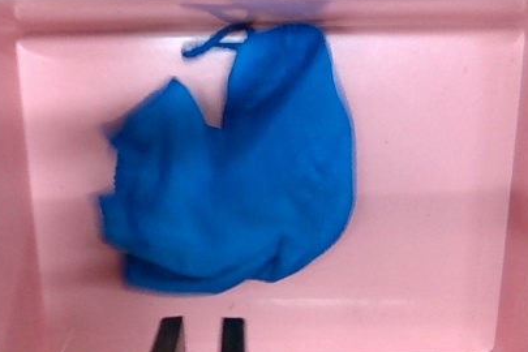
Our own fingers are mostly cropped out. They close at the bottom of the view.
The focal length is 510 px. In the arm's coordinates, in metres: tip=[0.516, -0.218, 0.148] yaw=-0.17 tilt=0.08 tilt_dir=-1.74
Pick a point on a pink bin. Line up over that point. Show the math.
Pink bin: at (476, 297)
Spot straight below the gripper: (212, 229)
Error right in the image ≈ 0.171 m
Error up in the image ≈ -0.064 m
Image right, in the arm's axes = (cos(yaw), sin(yaw)) = (cos(-0.17), sin(-0.17)) = (0.986, -0.169)
Image up, in the arm's axes = (-sin(yaw), cos(yaw)) = (0.169, 0.986)
Move = error right × image right + error up × image up = 0.171 × (0.986, -0.169) + (-0.064) × (0.169, 0.986) = (0.158, -0.092) m
Goal = tip + move = (0.516, -0.218) + (0.158, -0.092) = (0.674, -0.310) m
Distance to move = √(0.158² + (-0.092)²) = 0.183 m
Lined up to begin with (within 0.02 m)? 0.183 ≥ 0.02, so no
